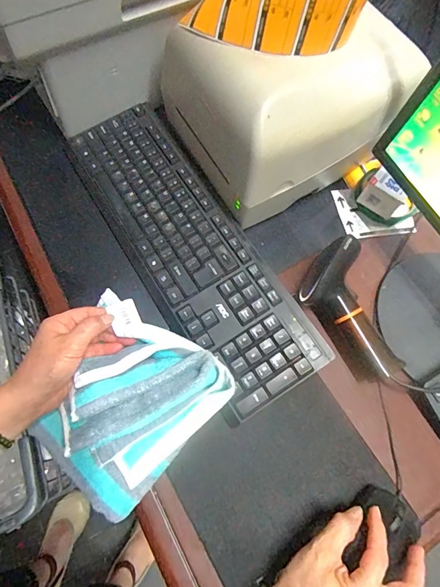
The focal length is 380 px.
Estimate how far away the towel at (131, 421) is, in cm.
37.5
